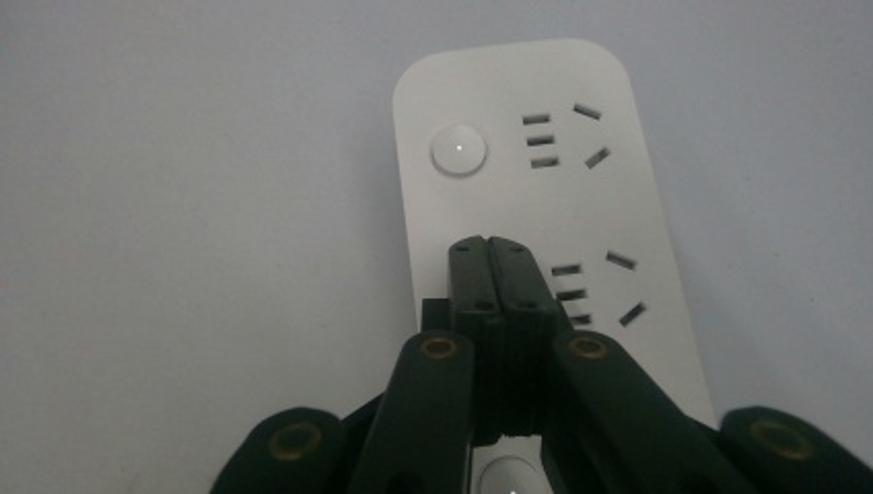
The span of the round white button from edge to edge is 1.5 cm.
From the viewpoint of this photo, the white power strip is 11.6 cm away.
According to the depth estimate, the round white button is 11.8 cm from the camera.
